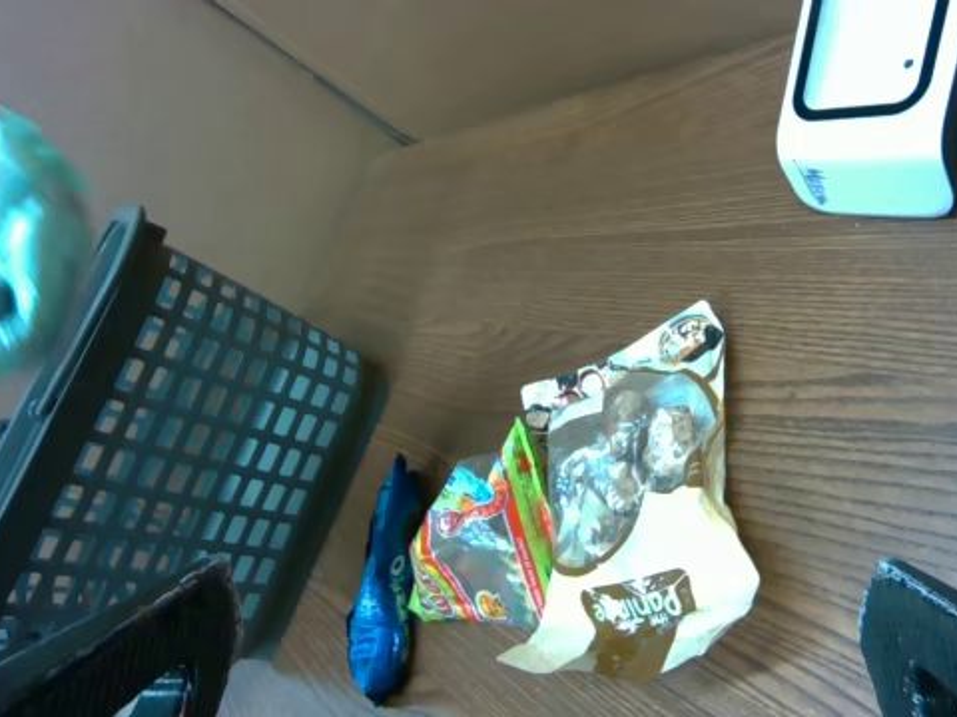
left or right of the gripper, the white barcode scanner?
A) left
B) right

B) right

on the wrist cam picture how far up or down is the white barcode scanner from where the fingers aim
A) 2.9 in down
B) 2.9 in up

B) 2.9 in up

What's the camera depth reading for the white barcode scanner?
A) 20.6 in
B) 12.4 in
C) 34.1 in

B) 12.4 in

